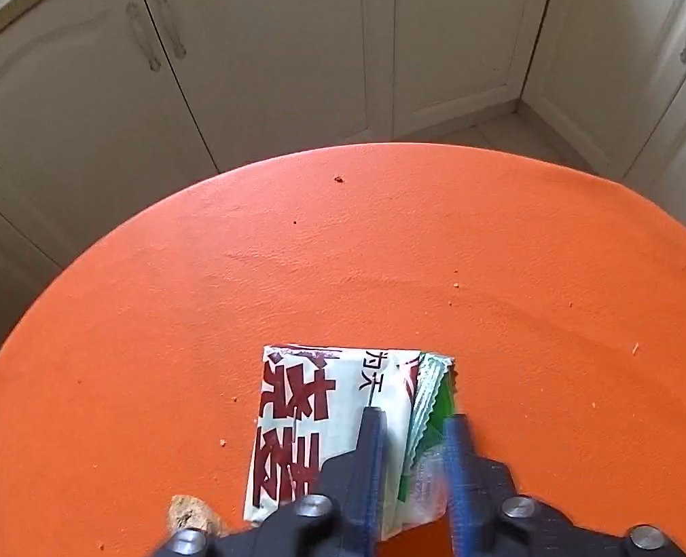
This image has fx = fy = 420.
(1) how far is the surface at <325, 199> from the snack wrapper at <309, 420> in real life
Solution: About 113 mm
(2) how far away is the surface at <529, 425> from the camera in this shot
Solution: About 142 mm
(3) Estimate depth: the round orange table at <547, 264>.
Solution: About 171 mm
(4) In this picture, how far from the camera is the snack wrapper at <309, 420>?
Solution: About 120 mm
(5) Next, the distance between the surface at <352, 65> and the round orange table at <547, 264>.
Solution: About 745 mm
(6) Range to the surface at <337, 326>?
Solution: About 171 mm
(7) Let me know the depth of the surface at <325, 199>.
Solution: About 201 mm
(8) How long would a straight line from the surface at <424, 222> to the surface at <212, 220> be?
Solution: About 104 mm
